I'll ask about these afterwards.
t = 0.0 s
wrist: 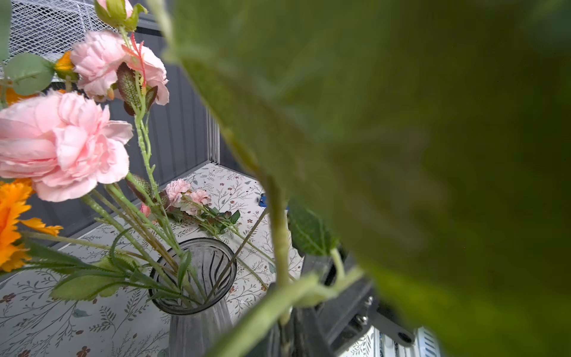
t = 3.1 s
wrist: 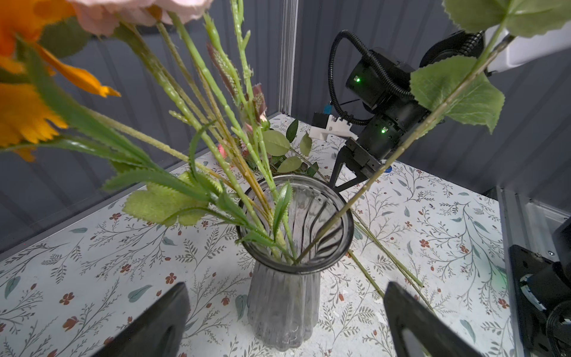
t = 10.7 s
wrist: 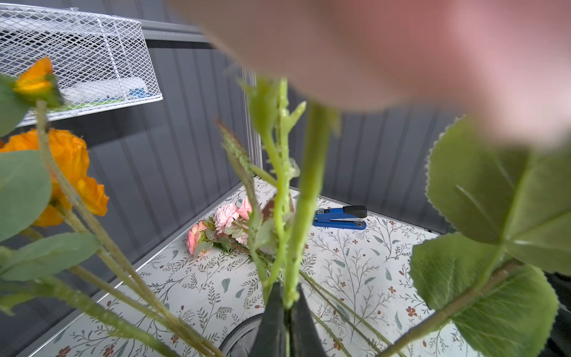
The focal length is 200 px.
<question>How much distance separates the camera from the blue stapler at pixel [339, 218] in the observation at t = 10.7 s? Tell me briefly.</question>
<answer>Maybe 573 mm.</answer>
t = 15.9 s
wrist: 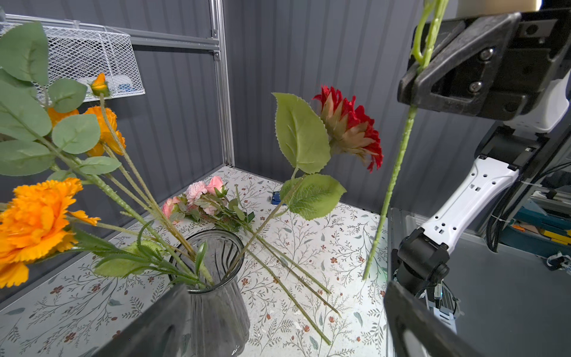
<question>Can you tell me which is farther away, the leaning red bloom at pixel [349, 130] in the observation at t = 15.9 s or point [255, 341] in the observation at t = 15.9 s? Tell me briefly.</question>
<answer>I think point [255, 341] in the observation at t = 15.9 s.</answer>
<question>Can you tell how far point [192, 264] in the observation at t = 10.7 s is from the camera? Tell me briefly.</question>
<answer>Roughly 484 mm from the viewpoint.</answer>
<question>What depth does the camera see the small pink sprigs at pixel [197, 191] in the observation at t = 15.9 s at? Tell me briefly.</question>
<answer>Maybe 579 mm.</answer>
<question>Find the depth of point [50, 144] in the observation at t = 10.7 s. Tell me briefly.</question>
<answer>Looks like 109 mm.</answer>
